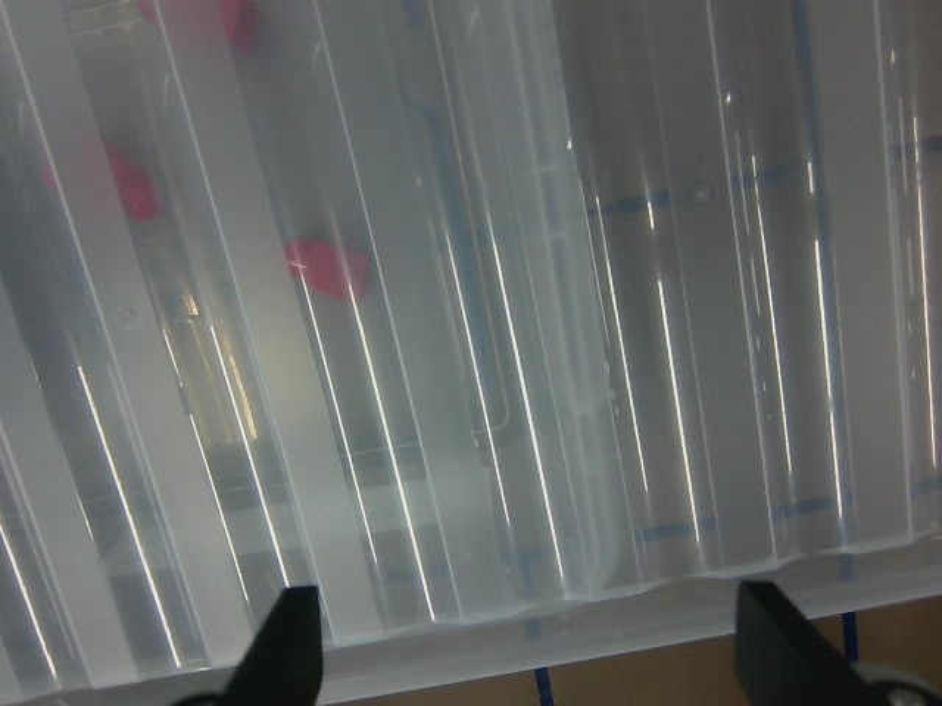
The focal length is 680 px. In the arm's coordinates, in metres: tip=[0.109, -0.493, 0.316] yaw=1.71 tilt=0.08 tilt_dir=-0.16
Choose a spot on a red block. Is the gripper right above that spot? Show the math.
Red block: pixel (315, 261)
Spot straight below the gripper: (510, 426)
Error right in the picture ≈ -0.082 m
Error up in the picture ≈ 0.075 m
Picture right, in the arm's axes = (cos(yaw), sin(yaw)) = (cos(1.71), sin(1.71)) = (-0.139, 0.990)
Picture up, in the arm's axes = (-sin(yaw), cos(yaw)) = (-0.990, -0.139)
Move = error right × picture right + error up × picture up = -0.082 × (-0.139, 0.990) + 0.075 × (-0.990, -0.139) = (-0.063, -0.092) m
New position = tip + move = (0.109, -0.493) + (-0.063, -0.092) = (0.046, -0.585) m
Distance to move = √((-0.063)² + (-0.092)²) = 0.112 m
Lined up (within 0.02 m)? 0.112 ≥ 0.02, so no
